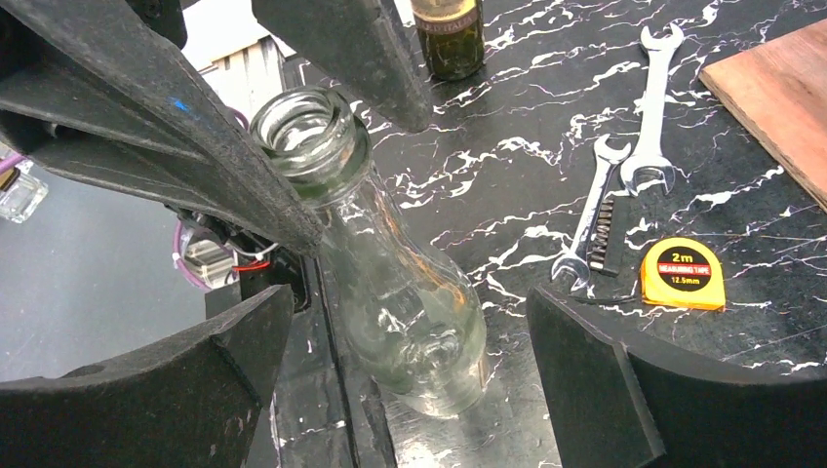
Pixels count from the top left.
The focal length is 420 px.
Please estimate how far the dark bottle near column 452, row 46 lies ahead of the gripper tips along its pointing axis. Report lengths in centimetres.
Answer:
37.1 centimetres
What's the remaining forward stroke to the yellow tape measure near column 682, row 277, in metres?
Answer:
0.108 metres
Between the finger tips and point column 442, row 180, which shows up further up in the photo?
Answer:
Point column 442, row 180
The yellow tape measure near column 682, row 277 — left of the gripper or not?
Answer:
No
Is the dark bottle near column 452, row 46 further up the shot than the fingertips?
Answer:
Yes
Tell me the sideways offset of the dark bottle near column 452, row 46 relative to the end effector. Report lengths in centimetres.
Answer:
5.4 centimetres to the right
